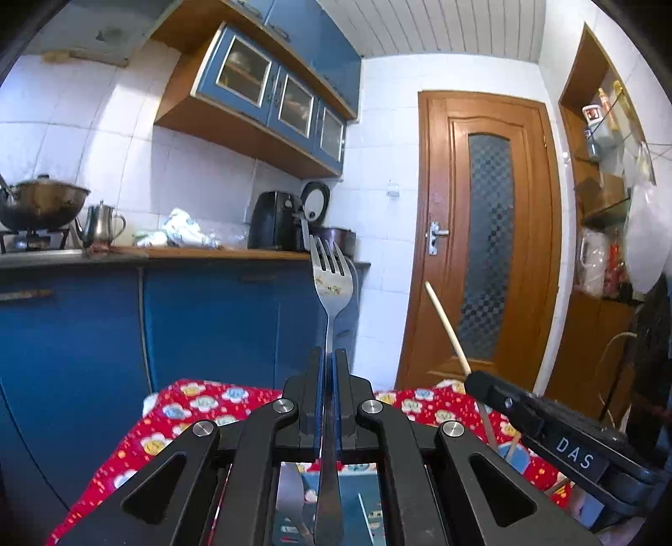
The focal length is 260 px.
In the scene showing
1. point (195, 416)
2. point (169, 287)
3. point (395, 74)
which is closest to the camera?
point (195, 416)

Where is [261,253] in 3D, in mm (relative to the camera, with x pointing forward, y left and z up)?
(701, 192, 97)

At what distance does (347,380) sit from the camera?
0.090 m

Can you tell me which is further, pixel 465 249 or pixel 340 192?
pixel 340 192

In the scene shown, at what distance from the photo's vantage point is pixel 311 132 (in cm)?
116.8

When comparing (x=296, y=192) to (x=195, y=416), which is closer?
(x=195, y=416)

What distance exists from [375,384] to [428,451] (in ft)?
5.247

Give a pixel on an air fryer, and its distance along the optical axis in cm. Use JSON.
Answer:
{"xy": [273, 221], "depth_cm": 108.1}

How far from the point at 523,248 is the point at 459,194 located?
18.30 inches

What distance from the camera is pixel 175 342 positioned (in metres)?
0.515

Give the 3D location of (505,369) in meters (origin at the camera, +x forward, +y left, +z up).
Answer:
(1.166, -0.986, -0.462)

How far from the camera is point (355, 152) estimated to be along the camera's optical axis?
1.494 metres

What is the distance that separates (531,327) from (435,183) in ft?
3.155

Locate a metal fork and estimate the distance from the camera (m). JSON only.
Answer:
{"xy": [332, 286], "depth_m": 0.132}

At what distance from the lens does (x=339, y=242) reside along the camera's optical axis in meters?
1.350

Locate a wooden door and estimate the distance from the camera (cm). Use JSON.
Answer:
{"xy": [487, 235], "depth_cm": 118.1}

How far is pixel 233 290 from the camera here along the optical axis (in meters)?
0.665

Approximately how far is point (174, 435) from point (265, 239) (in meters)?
0.956

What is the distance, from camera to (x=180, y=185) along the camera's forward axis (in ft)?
3.008

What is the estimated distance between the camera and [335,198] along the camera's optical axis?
1.580m

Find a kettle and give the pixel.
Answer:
(101, 225)

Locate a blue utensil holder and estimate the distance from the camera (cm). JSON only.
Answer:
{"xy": [366, 504], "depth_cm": 12.3}
